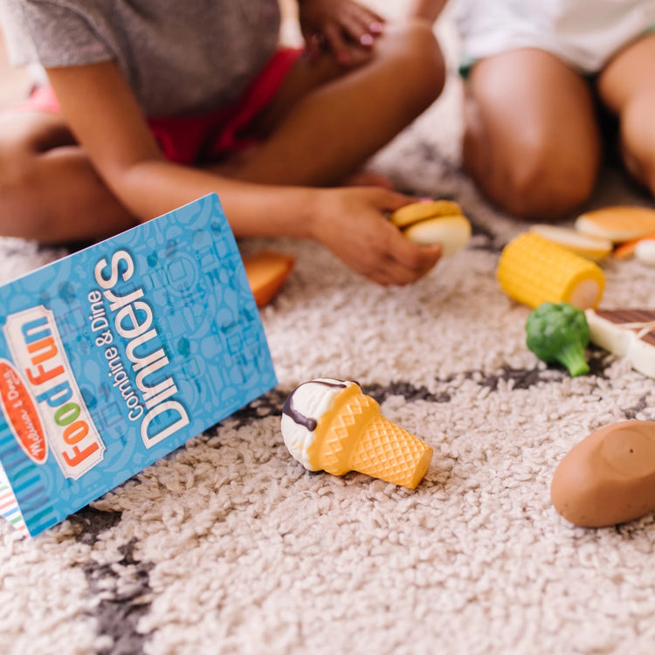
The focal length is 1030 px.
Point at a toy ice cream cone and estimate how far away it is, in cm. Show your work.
Location: (350, 434)
Edges: (286, 404), (427, 469)
Apparent size = √((427 − 286)² + (469 − 404)²) = 155 px
Actual size ≈ 9.2 cm
Depth = focal length × actual size ÷ apparent size = 1030 × 9.2 ÷ 155 = 61.1 cm
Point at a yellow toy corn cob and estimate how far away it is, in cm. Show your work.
Location: (548, 273)
Edges: (499, 259), (603, 290)
Apparent size = √((603 − 499)² + (290 − 259)²) = 109 px
Actual size ≈ 7.7 cm
Depth = focal length × actual size ÷ apparent size = 1030 × 7.7 ÷ 109 = 72.8 cm
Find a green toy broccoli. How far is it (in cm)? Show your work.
Location: (559, 335)
Edges: (538, 306), (585, 372)
Apparent size = √((585 − 538)² + (372 − 306)²) = 81 px
Actual size ≈ 5.3 cm
Depth = focal length × actual size ÷ apparent size = 1030 × 5.3 ÷ 81 = 67.4 cm
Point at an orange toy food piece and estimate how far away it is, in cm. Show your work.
Location: (267, 273)
Edges: (257, 306), (276, 252)
Apparent size = √((276 − 257)² + (306 − 252)²) = 57 px
Actual size ≈ 4.4 cm
Depth = focal length × actual size ÷ apparent size = 1030 × 4.4 ÷ 57 = 79.5 cm
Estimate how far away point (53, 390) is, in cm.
58.0
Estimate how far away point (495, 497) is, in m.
0.602
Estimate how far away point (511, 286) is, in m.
0.759
